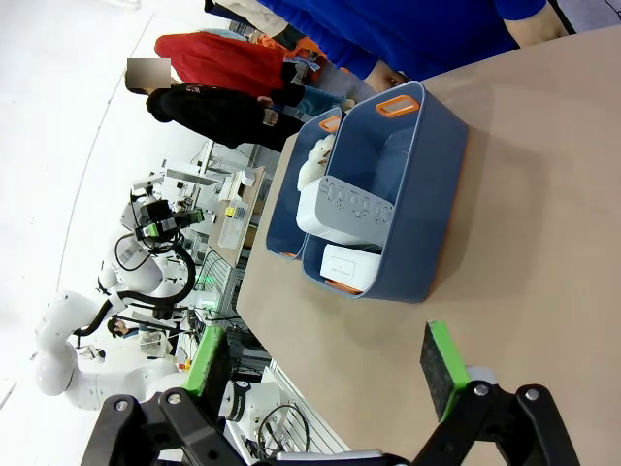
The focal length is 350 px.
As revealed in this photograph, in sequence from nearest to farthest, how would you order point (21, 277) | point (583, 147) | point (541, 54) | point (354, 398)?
point (583, 147), point (541, 54), point (354, 398), point (21, 277)

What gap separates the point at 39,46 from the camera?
3.291m

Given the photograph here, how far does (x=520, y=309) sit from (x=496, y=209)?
4.64 inches

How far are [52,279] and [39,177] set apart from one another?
136.5 cm

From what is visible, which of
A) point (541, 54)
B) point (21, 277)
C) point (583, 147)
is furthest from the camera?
point (21, 277)

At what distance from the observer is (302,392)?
61.5 centimetres

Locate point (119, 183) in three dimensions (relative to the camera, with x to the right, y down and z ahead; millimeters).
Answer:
(-2517, -747, 4124)

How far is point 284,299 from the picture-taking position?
0.796 metres

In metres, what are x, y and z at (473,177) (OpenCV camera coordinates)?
(0.200, -0.077, 0.399)

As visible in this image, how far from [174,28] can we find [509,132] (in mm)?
5349

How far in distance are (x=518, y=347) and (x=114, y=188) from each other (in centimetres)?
478.2

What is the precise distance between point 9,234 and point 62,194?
985 mm

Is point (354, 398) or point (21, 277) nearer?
point (354, 398)

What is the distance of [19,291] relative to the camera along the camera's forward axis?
3538 mm

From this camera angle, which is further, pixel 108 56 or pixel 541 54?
pixel 108 56

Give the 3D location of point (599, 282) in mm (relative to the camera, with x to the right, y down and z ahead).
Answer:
(249, 37, 230)

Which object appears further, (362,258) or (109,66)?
(109,66)

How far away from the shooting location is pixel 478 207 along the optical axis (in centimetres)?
38.1

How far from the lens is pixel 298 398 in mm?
932

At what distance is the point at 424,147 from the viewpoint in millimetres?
375

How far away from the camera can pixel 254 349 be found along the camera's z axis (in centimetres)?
272.4

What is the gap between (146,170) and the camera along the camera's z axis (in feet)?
13.944

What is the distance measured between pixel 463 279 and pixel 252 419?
0.851 meters
